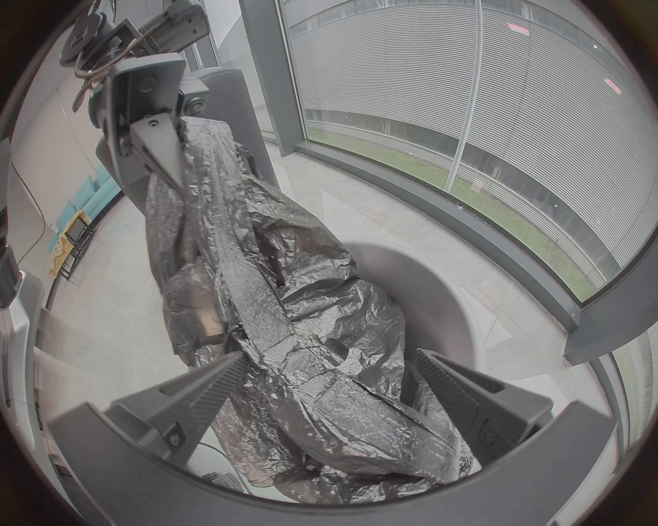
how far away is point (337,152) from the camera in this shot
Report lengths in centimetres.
73.1 centimetres.
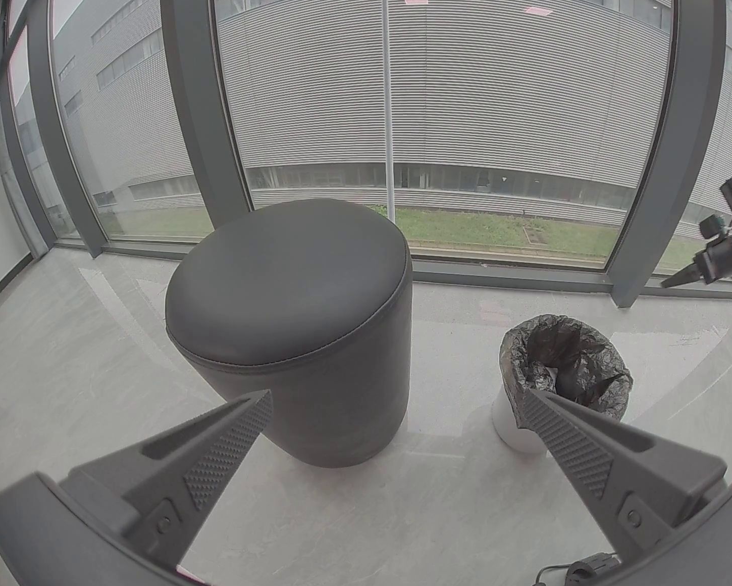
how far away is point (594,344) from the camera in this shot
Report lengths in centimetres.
38.4 centimetres.
